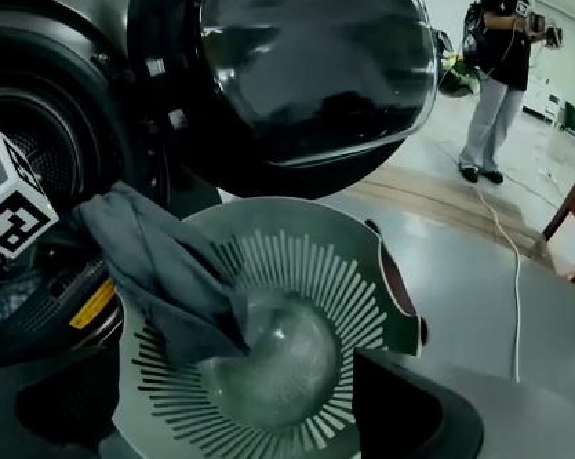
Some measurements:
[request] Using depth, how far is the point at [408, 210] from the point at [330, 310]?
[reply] Roughly 63.2 centimetres in a straight line.
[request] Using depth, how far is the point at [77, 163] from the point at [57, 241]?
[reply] Roughly 41.5 centimetres in a straight line.
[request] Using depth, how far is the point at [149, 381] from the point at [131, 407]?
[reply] Roughly 6.6 centimetres in a straight line.
